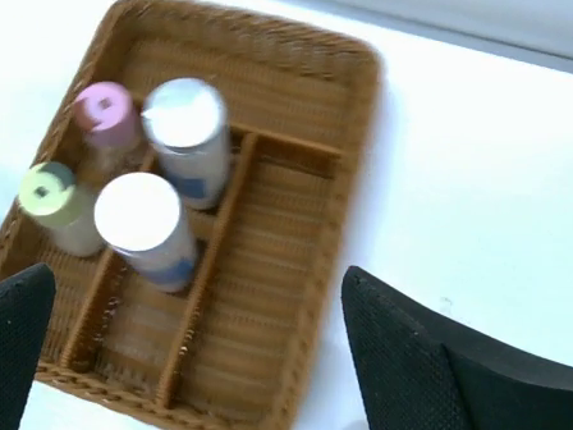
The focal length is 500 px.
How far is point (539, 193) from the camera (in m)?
0.489
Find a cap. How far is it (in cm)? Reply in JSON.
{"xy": [104, 105], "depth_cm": 42.5}
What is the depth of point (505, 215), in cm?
48.4
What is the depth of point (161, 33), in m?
0.562
